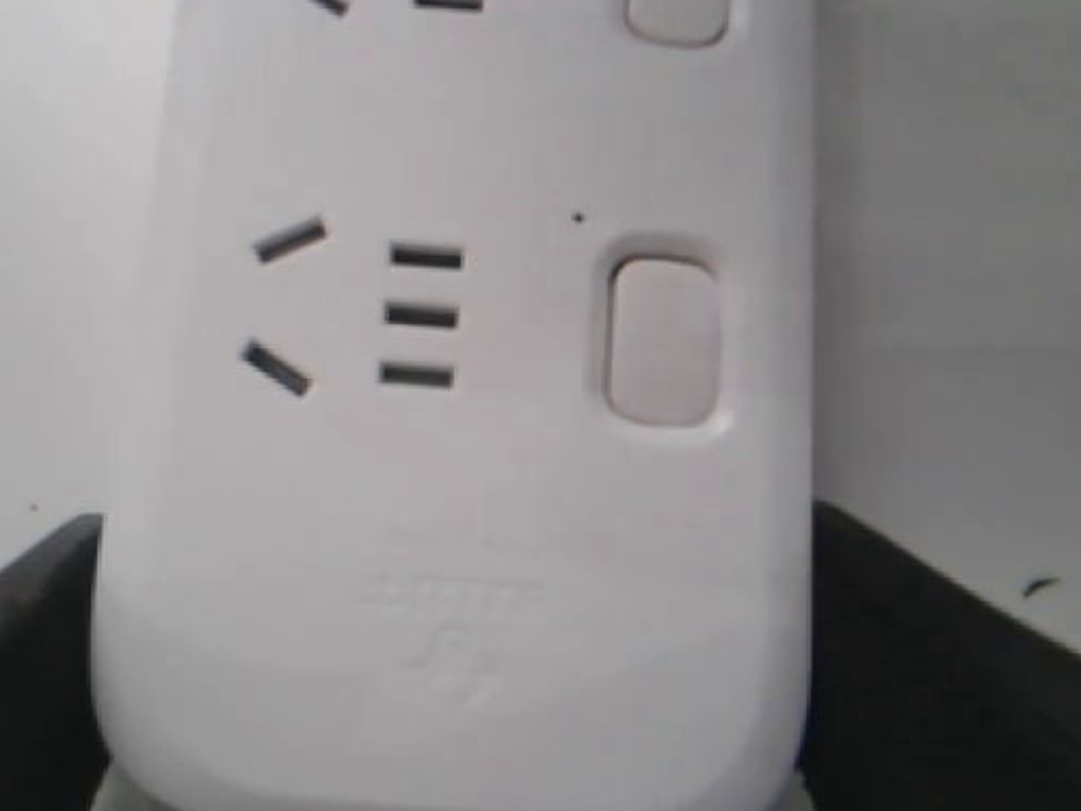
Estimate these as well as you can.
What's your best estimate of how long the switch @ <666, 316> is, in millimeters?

Roughly 17 mm

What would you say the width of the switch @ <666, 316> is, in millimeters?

Roughly 11 mm

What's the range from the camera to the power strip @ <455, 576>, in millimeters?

Roughly 103 mm

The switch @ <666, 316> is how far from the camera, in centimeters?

Roughly 11.0 cm

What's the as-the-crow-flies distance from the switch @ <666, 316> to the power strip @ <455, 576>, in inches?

Roughly 1.3 in

